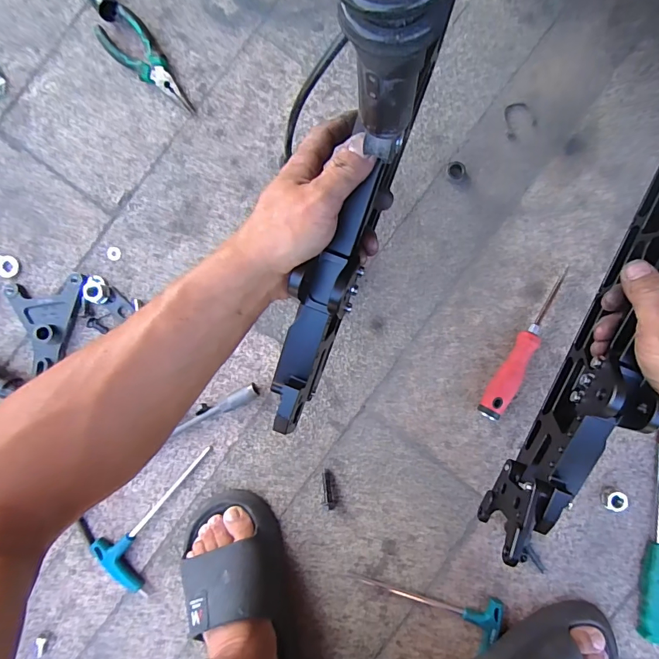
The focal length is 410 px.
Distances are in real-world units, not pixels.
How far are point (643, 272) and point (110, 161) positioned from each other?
1.988 ft

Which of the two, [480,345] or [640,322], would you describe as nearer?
[640,322]

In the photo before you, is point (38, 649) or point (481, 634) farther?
point (38, 649)

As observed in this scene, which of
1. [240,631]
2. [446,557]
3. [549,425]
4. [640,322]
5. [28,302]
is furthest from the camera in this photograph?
[28,302]

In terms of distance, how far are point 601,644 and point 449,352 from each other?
38.1 centimetres

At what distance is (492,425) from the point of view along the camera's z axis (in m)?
0.49

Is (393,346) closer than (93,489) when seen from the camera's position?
No

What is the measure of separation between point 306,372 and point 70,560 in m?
0.45

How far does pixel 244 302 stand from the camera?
0.28 metres

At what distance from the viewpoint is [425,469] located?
0.49 metres

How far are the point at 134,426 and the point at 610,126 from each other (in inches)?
24.21

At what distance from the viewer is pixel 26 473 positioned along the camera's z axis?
23.3 centimetres

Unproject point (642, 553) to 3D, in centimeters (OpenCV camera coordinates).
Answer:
(38.5, 27.6, 44.6)

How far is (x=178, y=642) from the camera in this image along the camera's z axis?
0.51 meters

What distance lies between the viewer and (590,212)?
1.604ft

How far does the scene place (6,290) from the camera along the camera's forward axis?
0.56 metres

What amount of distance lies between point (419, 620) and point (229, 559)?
0.25 metres

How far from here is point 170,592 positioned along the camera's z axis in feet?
1.71

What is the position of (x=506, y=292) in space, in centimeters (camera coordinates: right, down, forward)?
(22.7, -4.4, 50.0)

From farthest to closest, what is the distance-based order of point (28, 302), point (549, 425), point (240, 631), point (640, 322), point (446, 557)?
point (28, 302) → point (446, 557) → point (240, 631) → point (549, 425) → point (640, 322)

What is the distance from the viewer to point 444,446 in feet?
1.62

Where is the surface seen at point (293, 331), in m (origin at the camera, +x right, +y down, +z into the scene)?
(-0.026, 0.003, 0.327)

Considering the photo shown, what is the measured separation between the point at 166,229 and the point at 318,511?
408 mm
